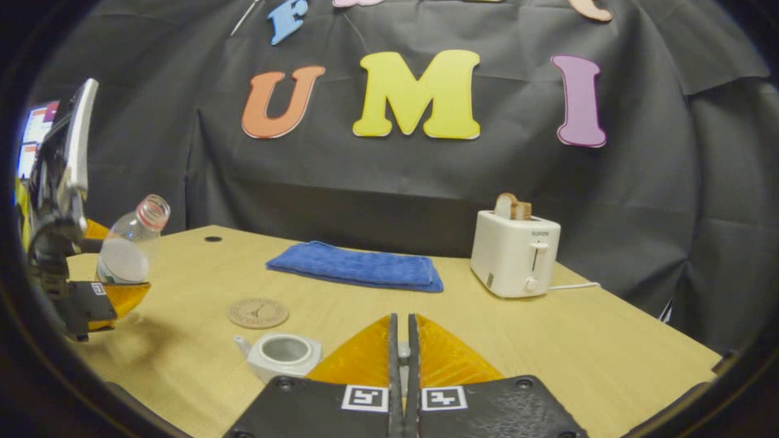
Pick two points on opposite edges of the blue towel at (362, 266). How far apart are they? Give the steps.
Physical span ≈ 34.1 cm
Endpoints: (279, 255), (440, 278)
Apparent span = √((440 - 279)² + (278 - 255)²) = 163 px
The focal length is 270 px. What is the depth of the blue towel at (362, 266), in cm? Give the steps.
Distance = focal length · physical span / apparent span = 270 · 34.1 / 163 = 56.5 cm
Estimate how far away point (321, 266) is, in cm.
50.7
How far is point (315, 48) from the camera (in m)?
0.712
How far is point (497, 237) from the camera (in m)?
0.498
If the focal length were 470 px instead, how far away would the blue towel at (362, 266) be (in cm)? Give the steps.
Distance = focal length · physical span / apparent span = 470 · 34.1 / 163 = 98.3 cm
